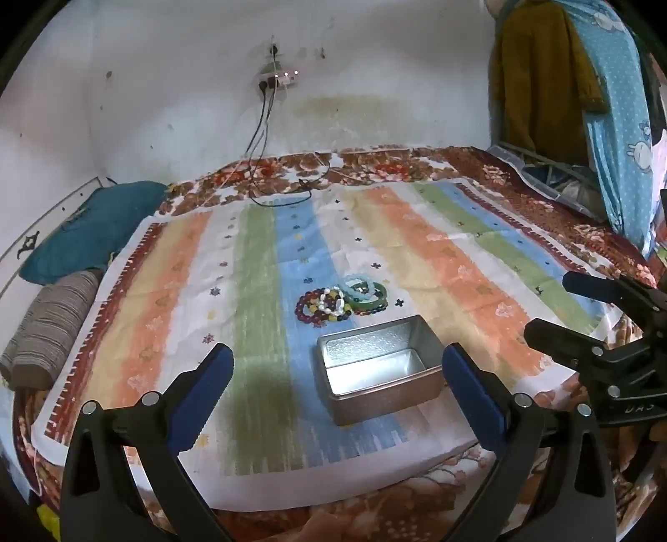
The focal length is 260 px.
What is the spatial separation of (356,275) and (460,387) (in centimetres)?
41.2

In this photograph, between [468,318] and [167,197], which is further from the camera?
[167,197]

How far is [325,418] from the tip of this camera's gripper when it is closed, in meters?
0.20

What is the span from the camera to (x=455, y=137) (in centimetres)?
111.8

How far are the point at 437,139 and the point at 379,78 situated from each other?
0.44 m

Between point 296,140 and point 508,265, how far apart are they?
0.95 metres

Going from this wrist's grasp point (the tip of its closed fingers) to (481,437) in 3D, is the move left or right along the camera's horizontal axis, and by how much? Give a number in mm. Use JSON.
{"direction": "right", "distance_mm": 50}

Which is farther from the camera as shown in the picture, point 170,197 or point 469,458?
point 170,197

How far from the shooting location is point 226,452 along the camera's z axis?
8.92 inches

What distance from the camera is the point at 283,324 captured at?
40.4 centimetres

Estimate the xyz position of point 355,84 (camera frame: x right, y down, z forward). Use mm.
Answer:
(76, -832, 892)

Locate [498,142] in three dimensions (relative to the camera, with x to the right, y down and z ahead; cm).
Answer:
(91.9, -75.9, 111.4)

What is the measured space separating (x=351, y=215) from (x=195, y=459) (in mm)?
665

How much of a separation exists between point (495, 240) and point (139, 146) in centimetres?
144.6

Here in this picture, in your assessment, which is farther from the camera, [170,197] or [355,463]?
[170,197]

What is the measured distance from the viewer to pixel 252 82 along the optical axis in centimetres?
79.8

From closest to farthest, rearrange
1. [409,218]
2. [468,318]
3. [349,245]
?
[468,318]
[349,245]
[409,218]

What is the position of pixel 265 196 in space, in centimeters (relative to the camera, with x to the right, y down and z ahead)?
(-25.7, -28.0, 85.9)

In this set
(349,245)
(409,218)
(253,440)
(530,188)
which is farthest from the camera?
(530,188)

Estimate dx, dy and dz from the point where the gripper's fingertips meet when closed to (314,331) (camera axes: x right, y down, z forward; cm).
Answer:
(-3.7, 5.3, 26.5)

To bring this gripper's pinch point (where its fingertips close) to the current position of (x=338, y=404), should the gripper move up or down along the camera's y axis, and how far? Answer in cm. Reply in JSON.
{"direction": "down", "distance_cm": 9.7}

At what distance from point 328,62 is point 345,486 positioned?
1273mm

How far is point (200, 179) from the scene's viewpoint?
0.95 meters

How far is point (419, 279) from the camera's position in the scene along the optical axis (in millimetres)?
483

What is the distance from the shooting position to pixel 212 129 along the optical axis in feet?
2.88

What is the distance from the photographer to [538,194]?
2.894ft

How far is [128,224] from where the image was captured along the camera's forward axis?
0.66 meters
